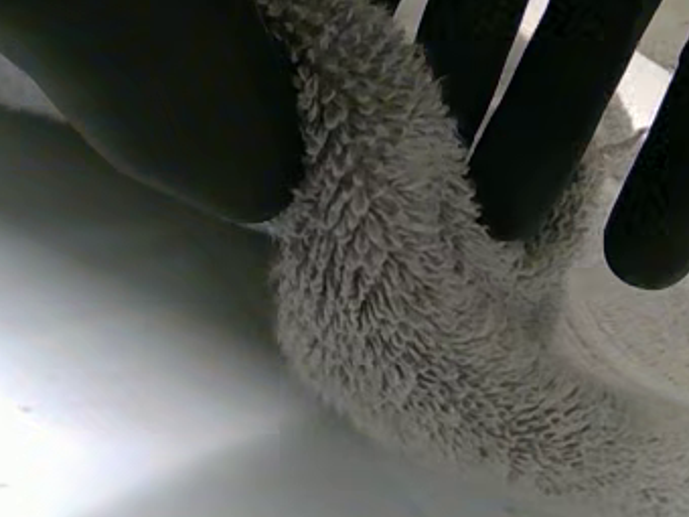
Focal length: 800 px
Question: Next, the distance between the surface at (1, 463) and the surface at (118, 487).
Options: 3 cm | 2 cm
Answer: 3 cm

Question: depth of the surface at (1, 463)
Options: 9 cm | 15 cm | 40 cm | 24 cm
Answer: 24 cm

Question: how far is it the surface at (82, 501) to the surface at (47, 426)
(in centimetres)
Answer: 3 cm

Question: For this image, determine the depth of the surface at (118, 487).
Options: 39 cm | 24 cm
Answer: 24 cm

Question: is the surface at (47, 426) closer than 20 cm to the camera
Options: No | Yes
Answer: No

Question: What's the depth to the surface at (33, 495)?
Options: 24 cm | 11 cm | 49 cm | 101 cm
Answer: 24 cm

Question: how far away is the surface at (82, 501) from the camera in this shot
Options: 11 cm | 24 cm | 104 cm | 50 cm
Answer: 24 cm

